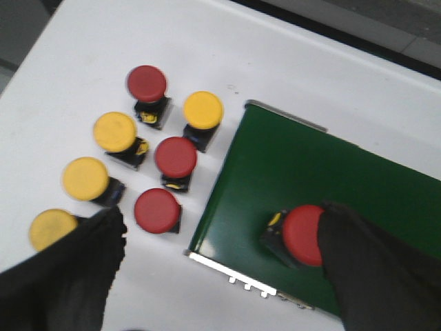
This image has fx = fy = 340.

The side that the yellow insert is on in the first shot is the left.
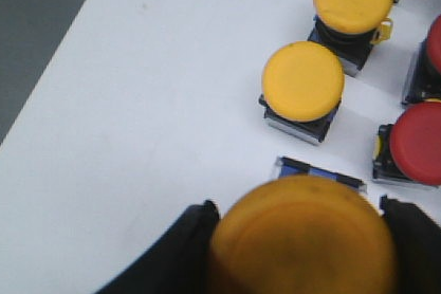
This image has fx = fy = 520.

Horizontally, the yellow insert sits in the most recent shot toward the right.
